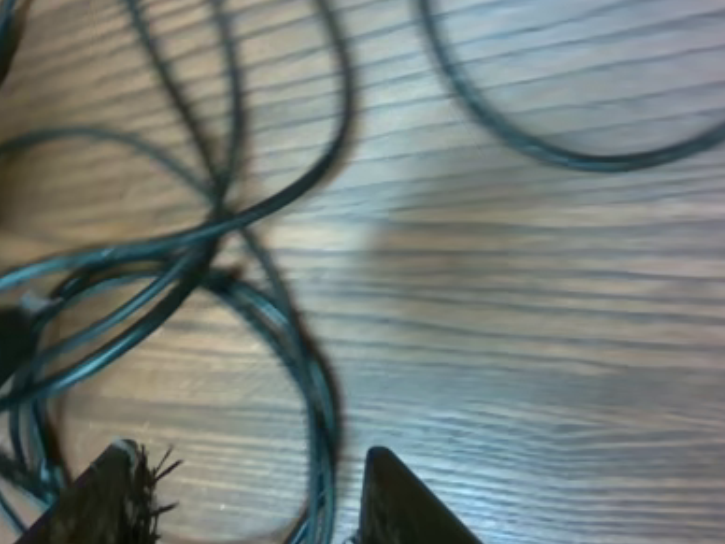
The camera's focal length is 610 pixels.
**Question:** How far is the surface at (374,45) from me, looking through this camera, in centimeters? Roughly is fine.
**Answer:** Somewhere near 20 cm.

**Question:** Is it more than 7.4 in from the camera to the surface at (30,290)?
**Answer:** Yes.

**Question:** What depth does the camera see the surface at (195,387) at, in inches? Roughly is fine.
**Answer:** The depth is 9 in.

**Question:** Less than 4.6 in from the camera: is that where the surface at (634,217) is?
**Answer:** No.

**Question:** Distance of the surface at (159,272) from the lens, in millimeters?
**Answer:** Around 228 mm.

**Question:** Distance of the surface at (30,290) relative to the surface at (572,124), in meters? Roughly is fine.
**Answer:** About 0.22 m, straight-line.

